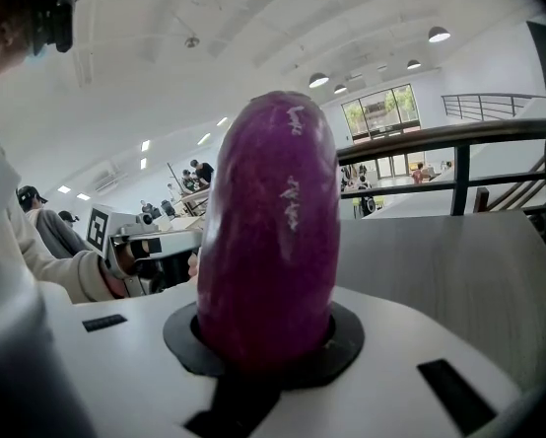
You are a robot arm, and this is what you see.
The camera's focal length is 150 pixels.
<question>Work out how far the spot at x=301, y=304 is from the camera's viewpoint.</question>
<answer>5.9 centimeters</answer>
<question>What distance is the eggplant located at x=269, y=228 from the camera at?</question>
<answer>5.7 centimeters</answer>
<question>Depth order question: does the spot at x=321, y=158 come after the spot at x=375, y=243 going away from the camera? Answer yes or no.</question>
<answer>No</answer>
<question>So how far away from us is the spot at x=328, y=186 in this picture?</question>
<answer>6.2 centimeters</answer>
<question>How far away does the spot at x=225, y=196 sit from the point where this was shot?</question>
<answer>5.9 centimeters</answer>
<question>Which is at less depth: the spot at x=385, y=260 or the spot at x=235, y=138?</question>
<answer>The spot at x=235, y=138</answer>
